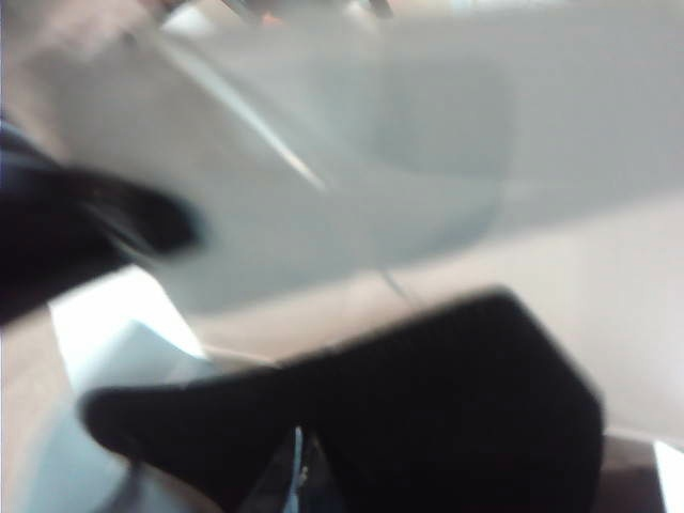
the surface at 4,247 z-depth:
4 inches
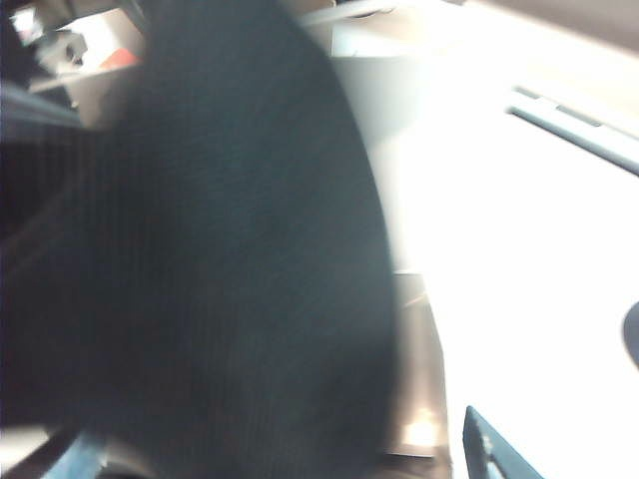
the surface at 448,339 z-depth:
13 inches
